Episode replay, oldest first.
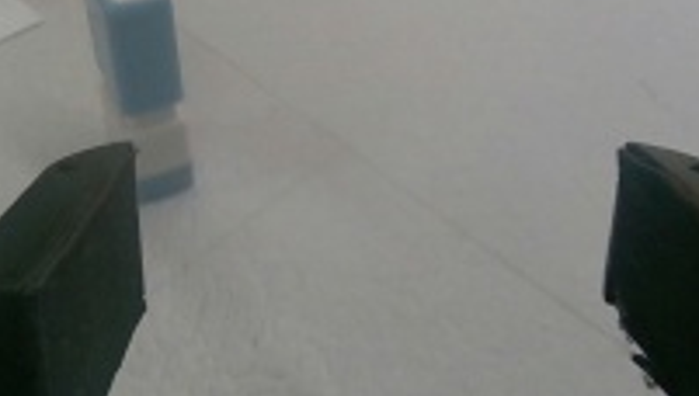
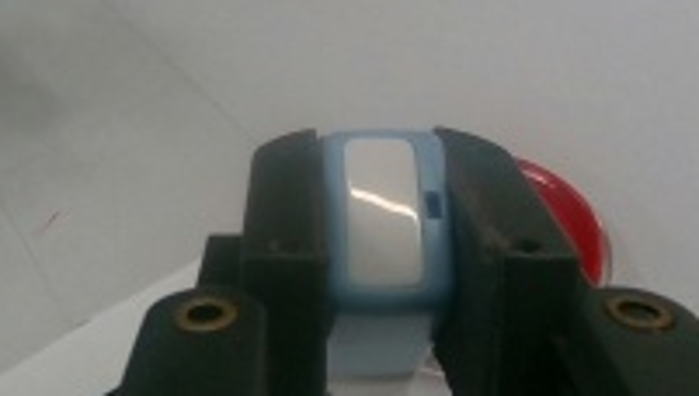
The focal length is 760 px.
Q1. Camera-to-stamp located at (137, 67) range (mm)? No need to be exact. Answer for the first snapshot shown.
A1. That's 158 mm.

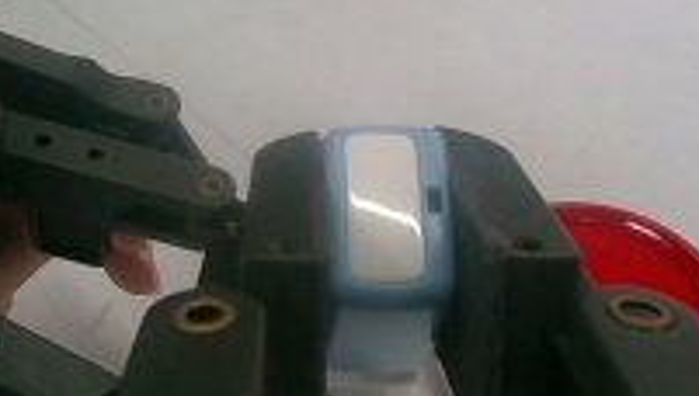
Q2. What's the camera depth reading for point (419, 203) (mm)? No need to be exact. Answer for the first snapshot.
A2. 198 mm.

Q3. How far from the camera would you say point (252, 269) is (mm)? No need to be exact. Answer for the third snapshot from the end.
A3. The camera is 181 mm from point (252, 269).

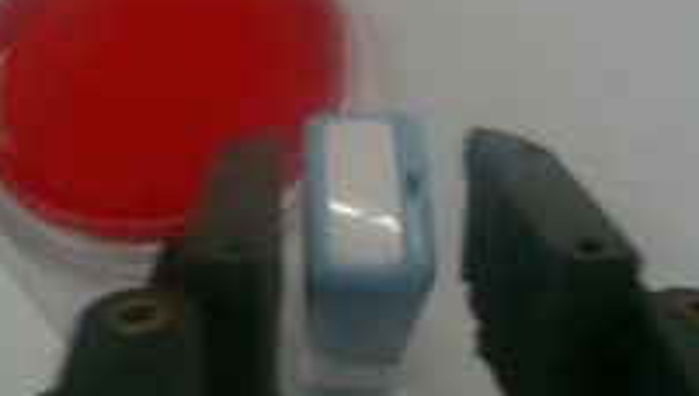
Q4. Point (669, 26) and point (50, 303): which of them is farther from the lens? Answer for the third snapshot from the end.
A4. That's point (669, 26).

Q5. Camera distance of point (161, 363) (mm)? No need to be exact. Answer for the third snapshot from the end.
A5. It's 63 mm away.

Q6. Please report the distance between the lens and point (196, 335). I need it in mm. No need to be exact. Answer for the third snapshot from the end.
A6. About 67 mm.

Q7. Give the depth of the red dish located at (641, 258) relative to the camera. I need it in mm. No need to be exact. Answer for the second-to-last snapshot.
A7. It's roughly 220 mm from the lens.

